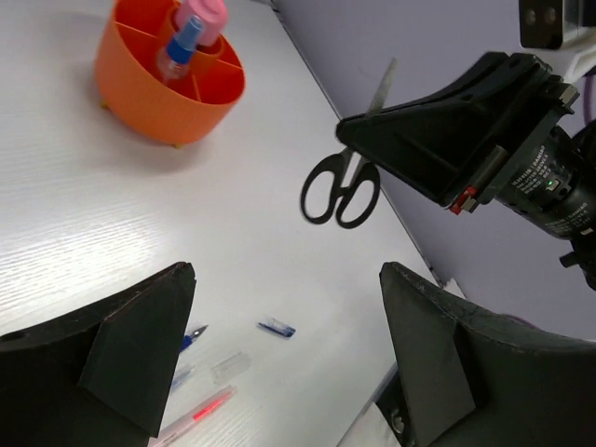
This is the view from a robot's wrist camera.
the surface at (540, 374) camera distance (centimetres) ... 5
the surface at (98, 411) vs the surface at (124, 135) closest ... surface at (98, 411)
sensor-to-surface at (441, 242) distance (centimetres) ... 76
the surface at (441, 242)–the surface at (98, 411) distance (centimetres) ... 76
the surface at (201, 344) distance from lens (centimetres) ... 36
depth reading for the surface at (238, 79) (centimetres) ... 44
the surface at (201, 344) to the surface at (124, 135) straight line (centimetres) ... 24
